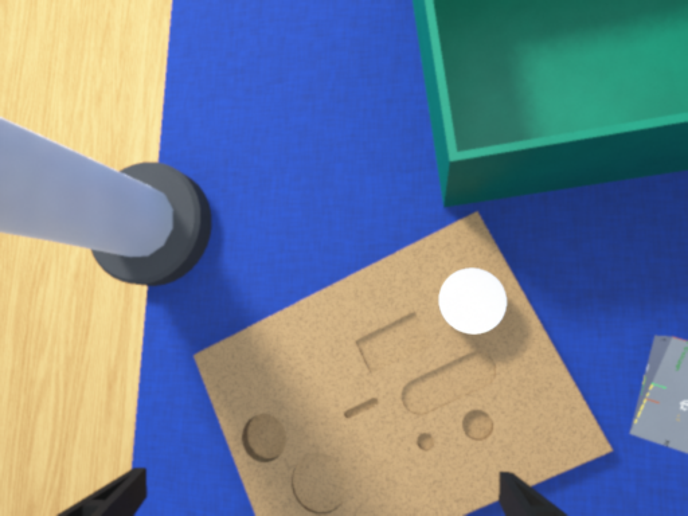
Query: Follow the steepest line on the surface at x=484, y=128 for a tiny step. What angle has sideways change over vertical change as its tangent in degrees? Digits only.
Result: 90
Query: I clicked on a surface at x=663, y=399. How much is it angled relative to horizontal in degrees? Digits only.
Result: 18
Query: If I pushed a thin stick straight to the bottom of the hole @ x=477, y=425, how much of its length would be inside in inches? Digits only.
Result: 0.2
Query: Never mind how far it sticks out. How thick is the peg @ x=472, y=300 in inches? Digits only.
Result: 1.5
